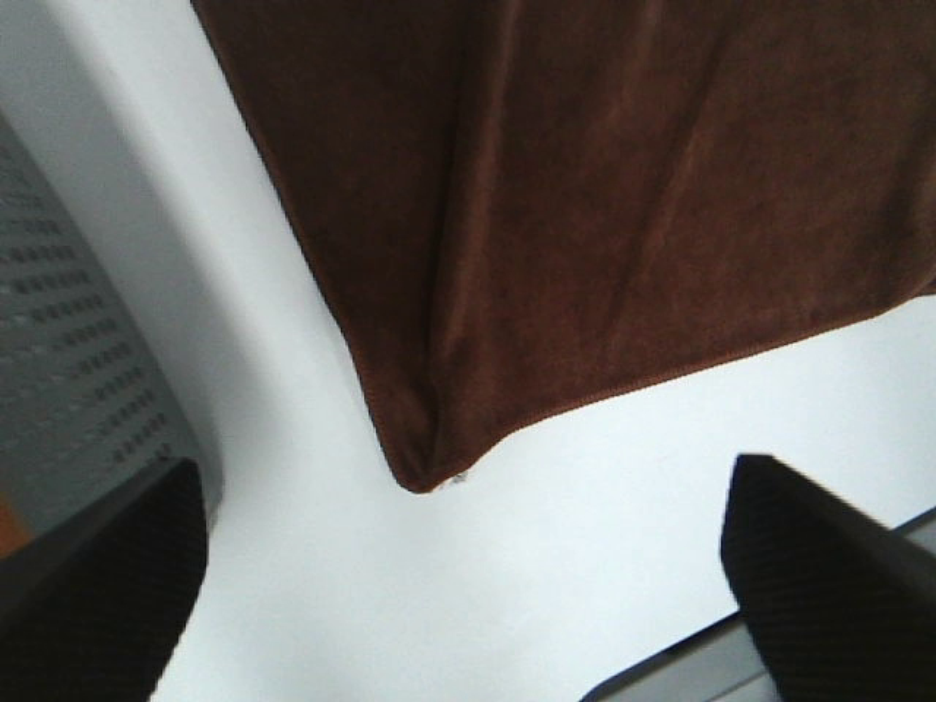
Which way should you move, and how far in each direction, so you point directly at the towel near (614, 206) (mm)?
=> right 73, then up 2
How far does the towel near (614, 206) lie from the point of view of this shot (mm)?
=> 335
